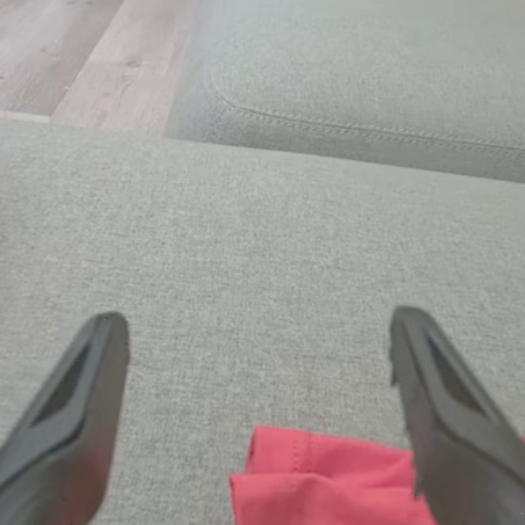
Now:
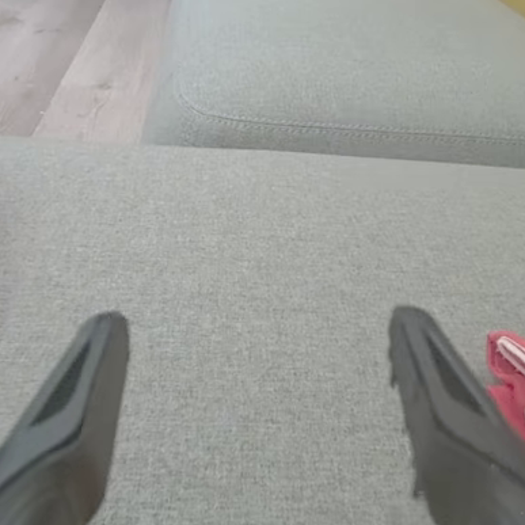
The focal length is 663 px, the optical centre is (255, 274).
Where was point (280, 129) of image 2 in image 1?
[316, 128]
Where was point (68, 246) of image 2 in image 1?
[72, 259]
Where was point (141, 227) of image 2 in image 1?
[157, 241]
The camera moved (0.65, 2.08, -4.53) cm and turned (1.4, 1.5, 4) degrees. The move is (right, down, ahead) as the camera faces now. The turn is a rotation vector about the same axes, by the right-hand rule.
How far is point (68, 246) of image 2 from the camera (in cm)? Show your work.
Same point in image 1: (72, 259)
Lens distortion: small
With the camera's turn undone = (72, 259) rotated by (-1.4, -1.5, -4) degrees = (53, 289)
Parallax in y = 289 - 246 = 43 px
Pixels from centre = 289 - 274 = 15 px
Depth = (focal length * move down - pixels from centre * move ahead) / parallax = (663 * 2.08 - 15 * (-4.53)) / 43 = (1379.04 - (-67.95)) / 43 = 1446.99 / 43 = 33.7 cm
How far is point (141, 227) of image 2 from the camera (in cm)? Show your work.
Same point in image 1: (157, 241)
Lens distortion: small
With the camera's turn undone = (157, 241) rotated by (-1.4, -1.5, -4) degrees = (138, 265)
Parallax in y = 265 - 227 = 38 px
Pixels from centre = 265 - 274 = -9 px
Depth = (focal length * move down - pixels from centre * move ahead) / parallax = (663 * 2.08 - (-9) * (-4.53)) / 38 = (1379.04 - 40.77) / 38 = 1338.27 / 38 = 35.2 cm
